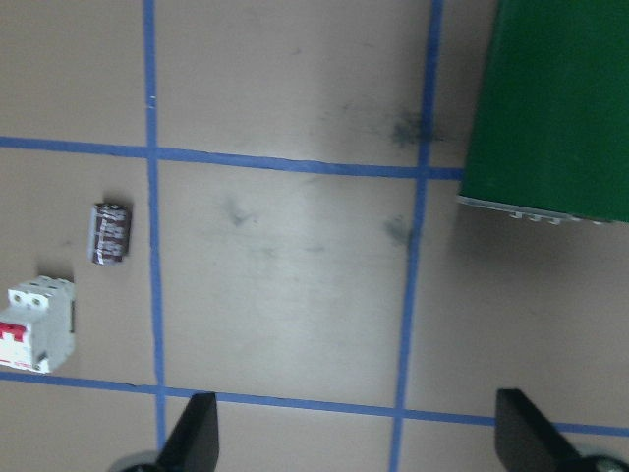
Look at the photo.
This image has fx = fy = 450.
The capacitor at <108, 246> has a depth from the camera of 42.0 centimeters.
